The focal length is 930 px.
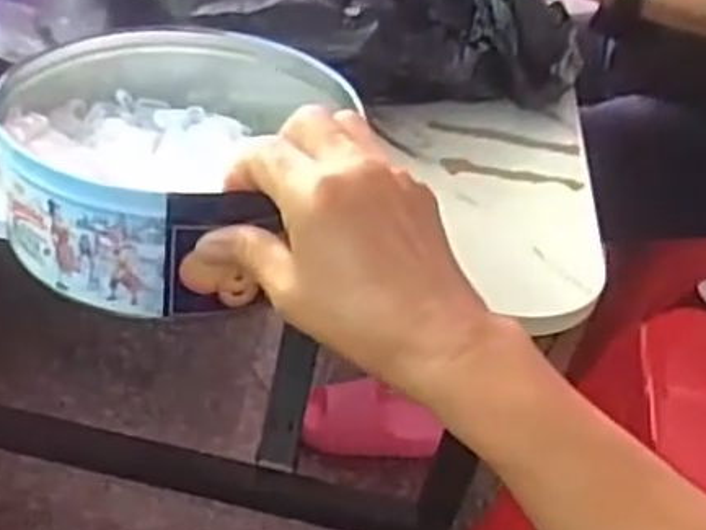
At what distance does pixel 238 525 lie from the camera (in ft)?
3.943

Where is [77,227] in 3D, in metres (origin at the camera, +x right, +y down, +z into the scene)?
(-0.134, -0.018, 0.436)

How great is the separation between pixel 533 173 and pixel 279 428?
0.245 meters

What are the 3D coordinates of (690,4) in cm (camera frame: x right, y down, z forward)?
(31.6, -24.9, 99.5)

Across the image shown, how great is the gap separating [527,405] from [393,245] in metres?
0.079

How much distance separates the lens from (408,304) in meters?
0.372

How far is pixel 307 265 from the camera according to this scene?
38.3cm

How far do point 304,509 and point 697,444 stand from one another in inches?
14.32

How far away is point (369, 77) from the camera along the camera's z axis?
67.1 centimetres

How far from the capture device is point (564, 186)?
24.98 inches

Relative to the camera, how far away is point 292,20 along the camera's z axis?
0.628 metres

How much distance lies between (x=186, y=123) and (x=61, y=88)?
0.264 feet

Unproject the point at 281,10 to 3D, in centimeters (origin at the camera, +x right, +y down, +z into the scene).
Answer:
(-5.2, -16.7, 62.9)

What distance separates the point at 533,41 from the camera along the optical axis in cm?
66.8

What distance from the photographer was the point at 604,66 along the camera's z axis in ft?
4.045

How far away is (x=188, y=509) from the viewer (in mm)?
1209
